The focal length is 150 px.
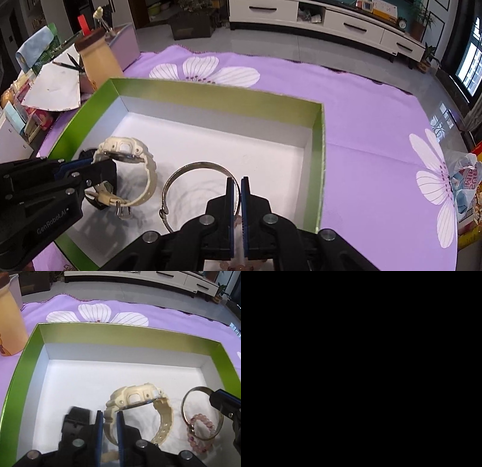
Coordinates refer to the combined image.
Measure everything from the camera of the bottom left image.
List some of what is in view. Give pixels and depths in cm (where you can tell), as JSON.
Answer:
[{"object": "cream bottle", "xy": [0, 319], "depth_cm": 15.7}, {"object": "shallow box", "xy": [128, 332], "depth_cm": 18.3}, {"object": "thin silver bangle", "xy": [202, 413]}, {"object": "chunky cream-coloured watch", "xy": [138, 404], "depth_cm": 11.2}]

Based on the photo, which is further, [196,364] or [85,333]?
[196,364]

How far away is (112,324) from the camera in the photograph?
0.17 meters

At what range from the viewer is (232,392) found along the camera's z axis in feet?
0.56

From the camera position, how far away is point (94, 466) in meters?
0.06

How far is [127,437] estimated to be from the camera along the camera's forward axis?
8.3 cm

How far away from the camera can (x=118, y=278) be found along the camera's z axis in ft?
4.86

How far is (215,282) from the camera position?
1642 mm

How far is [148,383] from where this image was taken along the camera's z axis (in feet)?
0.38

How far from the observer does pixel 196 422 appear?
0.19 meters

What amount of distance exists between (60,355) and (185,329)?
0.961ft

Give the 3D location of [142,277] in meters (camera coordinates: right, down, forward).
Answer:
(0.276, -1.069, 1.471)

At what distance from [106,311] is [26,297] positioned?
1424 mm

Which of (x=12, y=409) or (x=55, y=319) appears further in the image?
(x=55, y=319)

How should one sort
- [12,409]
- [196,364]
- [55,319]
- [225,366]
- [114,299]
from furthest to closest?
[114,299] > [55,319] > [196,364] > [225,366] > [12,409]

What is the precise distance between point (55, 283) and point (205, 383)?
1778mm

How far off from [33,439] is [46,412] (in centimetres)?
4.1

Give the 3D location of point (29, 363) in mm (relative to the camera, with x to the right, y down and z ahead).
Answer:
(-102, -8, 142)
